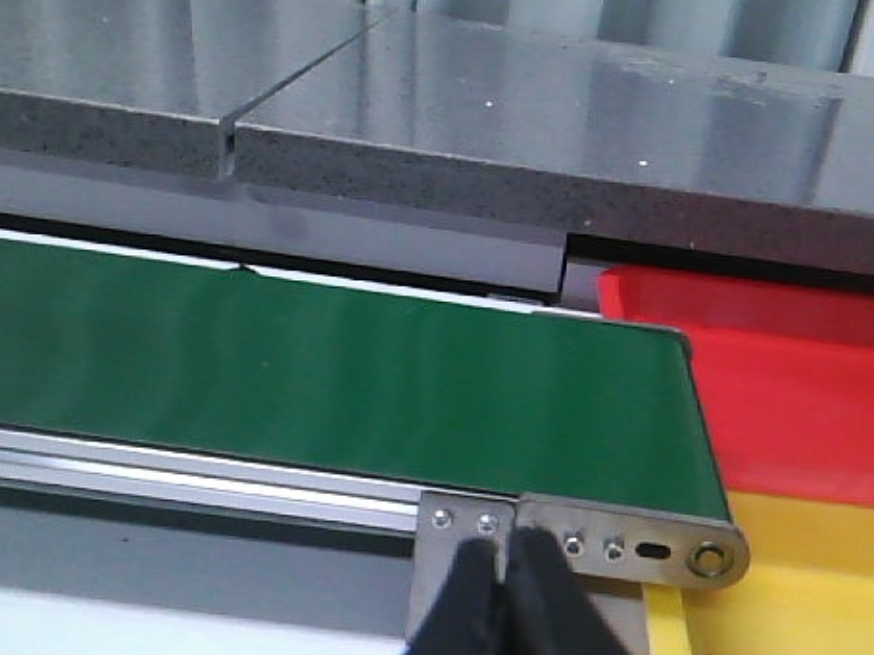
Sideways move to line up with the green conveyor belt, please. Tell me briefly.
Roughly 4.2 inches to the left.

